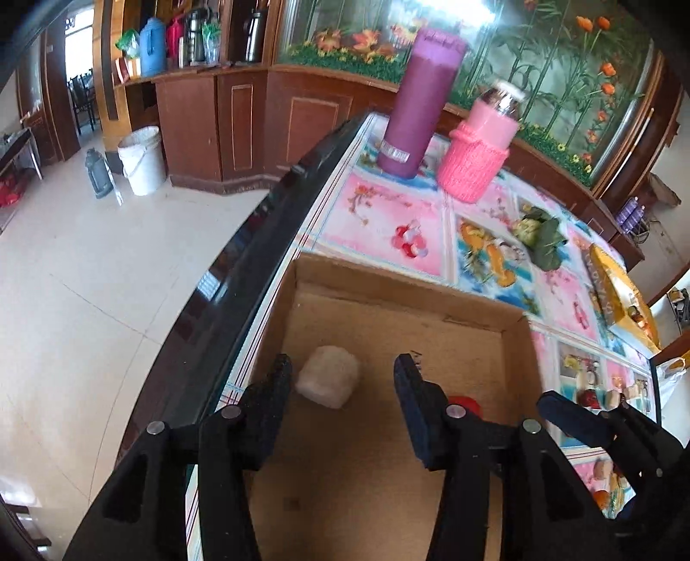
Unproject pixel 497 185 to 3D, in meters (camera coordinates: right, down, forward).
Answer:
(0.283, -0.194, 0.402)

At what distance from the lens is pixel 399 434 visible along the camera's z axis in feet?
0.516

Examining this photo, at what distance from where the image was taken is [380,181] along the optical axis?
1.072ft

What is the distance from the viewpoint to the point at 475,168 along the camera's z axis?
298 mm

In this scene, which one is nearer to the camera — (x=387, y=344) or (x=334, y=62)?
(x=387, y=344)

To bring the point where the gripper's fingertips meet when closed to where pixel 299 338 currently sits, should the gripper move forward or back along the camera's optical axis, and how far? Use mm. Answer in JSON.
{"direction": "forward", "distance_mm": 55}

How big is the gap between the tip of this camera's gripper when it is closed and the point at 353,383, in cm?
3.0

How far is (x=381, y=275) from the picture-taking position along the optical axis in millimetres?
189

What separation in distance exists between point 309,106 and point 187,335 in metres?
1.221

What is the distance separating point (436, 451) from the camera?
0.213ft

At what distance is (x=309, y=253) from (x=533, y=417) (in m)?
0.219

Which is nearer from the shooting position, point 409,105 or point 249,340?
point 249,340

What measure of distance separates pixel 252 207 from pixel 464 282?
1.331 meters

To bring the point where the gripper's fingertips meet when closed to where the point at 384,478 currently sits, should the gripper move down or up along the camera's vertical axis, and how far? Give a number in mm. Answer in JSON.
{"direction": "down", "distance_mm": 87}

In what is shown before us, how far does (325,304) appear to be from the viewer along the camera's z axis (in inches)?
8.07

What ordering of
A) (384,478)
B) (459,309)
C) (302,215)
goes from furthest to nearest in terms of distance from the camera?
(302,215) → (459,309) → (384,478)

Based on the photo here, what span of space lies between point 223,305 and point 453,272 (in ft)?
0.720

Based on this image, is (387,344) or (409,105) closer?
(387,344)

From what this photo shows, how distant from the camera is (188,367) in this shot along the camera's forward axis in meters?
0.158

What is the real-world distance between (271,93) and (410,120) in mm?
1092

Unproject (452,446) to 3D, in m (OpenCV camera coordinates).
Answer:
(0.033, 0.047, 0.065)

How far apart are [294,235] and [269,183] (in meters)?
1.377

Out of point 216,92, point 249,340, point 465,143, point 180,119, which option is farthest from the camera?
point 180,119

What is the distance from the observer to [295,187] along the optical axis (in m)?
0.282

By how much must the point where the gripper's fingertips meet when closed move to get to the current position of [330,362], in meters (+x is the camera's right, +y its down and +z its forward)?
(-0.008, 0.006, 0.016)

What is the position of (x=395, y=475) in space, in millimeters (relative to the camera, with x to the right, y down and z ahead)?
(34, 121, 141)

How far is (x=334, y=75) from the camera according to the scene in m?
0.862
